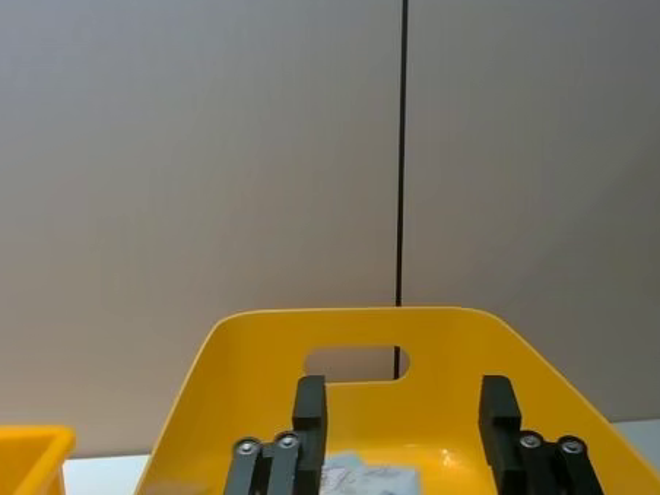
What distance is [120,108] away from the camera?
15.61 inches

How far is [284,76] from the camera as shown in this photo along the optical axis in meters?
0.401

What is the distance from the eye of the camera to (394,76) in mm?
406

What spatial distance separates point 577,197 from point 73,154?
0.365 m

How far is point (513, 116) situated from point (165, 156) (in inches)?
9.80

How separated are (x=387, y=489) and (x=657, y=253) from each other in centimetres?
29.0

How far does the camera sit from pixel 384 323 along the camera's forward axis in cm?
41.8

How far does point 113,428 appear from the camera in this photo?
17.54 inches

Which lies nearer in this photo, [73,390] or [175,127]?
[175,127]

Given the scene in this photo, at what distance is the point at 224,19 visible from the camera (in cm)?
39.1

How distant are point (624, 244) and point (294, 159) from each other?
0.887 ft

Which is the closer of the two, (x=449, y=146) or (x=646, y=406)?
(x=449, y=146)

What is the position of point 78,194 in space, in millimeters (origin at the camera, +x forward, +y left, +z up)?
(406, 171, 35)

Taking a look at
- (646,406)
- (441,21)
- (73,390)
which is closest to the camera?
(441,21)

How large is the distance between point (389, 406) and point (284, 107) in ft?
0.759

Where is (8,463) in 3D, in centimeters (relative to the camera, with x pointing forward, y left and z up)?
(34.3, 19.0, -12.8)

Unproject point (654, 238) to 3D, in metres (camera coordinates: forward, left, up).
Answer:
(0.447, -0.264, 0.007)

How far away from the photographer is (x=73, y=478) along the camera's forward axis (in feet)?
1.375

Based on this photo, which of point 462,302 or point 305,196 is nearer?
point 305,196

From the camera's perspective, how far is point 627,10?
408mm

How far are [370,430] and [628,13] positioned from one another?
1.183 feet

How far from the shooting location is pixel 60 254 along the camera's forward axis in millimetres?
413

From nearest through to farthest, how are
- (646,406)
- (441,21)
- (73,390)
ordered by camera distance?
(441,21) → (73,390) → (646,406)
